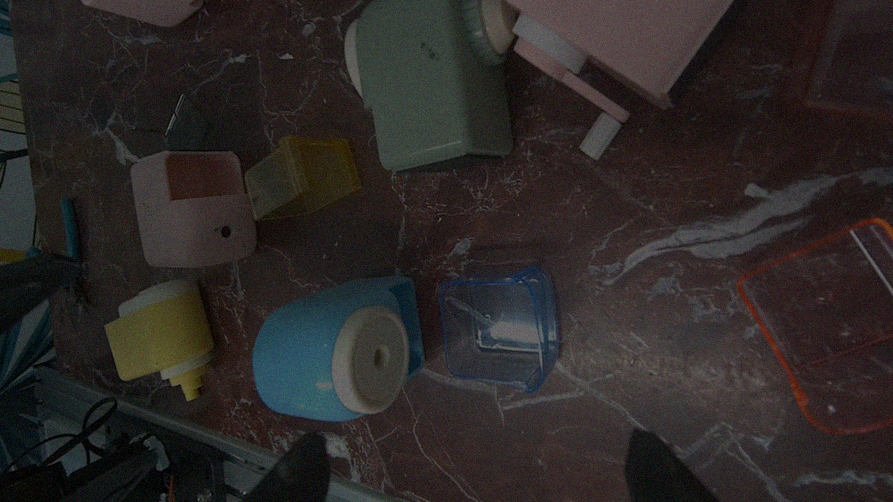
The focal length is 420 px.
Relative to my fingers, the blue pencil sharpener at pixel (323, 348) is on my left.
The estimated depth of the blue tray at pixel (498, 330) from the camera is 0.25 m.
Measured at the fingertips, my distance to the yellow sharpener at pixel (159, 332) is 0.36 m.
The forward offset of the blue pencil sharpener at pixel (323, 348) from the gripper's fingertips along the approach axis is 0.09 m.
